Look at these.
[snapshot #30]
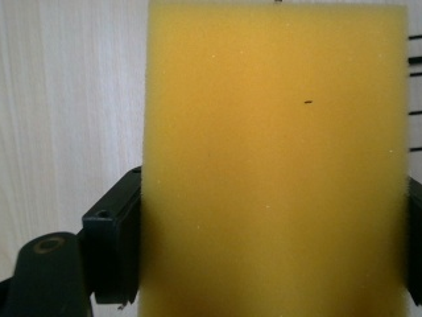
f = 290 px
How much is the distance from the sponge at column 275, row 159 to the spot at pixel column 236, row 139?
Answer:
Approx. 9 mm
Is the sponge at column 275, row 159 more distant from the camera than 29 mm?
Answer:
Yes
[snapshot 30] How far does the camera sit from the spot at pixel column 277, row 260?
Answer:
Approx. 61 mm
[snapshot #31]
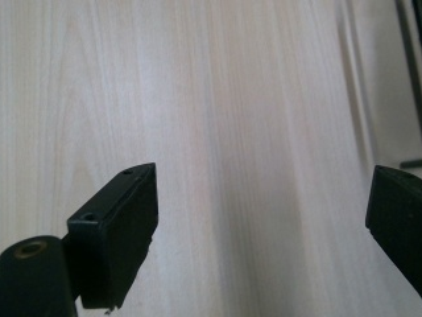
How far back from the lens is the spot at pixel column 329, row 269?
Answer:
Approx. 143 mm
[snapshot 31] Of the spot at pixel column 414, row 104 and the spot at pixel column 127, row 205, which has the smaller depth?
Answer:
The spot at pixel column 127, row 205
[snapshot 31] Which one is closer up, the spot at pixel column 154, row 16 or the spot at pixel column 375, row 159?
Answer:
The spot at pixel column 375, row 159
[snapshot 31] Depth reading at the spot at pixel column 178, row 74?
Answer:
Approx. 164 mm
